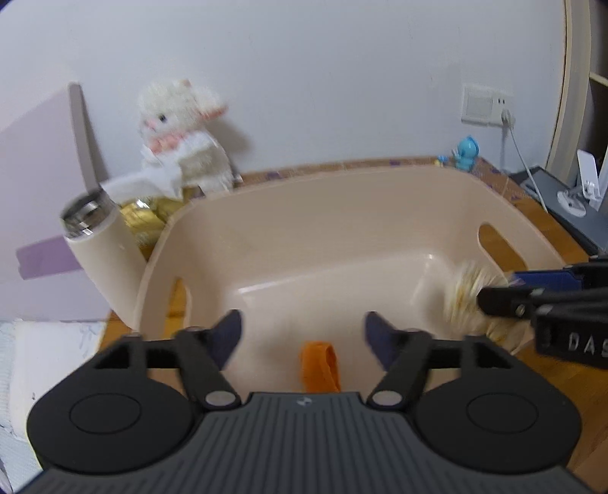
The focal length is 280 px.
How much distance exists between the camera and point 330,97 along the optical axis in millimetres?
472

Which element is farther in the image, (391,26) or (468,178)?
(391,26)

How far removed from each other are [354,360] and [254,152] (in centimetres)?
42.8

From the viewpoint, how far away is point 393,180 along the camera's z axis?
0.883 feet

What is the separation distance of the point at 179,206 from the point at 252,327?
19.3cm

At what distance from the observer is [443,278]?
11.69 inches

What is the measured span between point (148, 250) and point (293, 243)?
20.7 cm

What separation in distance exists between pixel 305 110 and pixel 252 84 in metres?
0.109

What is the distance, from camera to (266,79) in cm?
43.7

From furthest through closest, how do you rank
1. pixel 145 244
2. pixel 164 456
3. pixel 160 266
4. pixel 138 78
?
1. pixel 138 78
2. pixel 145 244
3. pixel 160 266
4. pixel 164 456

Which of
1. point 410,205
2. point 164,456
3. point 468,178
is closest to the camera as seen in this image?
point 164,456

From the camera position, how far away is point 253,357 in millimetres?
248

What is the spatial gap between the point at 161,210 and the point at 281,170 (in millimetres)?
265

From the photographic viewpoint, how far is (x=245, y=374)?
0.235 m

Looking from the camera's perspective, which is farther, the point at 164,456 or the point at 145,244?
the point at 145,244

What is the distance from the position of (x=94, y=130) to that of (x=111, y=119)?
5.2cm

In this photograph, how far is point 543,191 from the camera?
1.650 feet

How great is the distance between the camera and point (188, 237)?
9.44 inches

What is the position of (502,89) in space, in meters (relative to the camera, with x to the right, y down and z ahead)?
(0.463, -0.372, 0.468)

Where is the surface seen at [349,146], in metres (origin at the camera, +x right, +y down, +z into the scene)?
(0.089, -0.203, 0.541)

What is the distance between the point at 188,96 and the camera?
360 millimetres

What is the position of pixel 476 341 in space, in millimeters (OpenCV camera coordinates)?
(61, 33, 84)

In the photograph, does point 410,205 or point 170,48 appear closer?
point 410,205
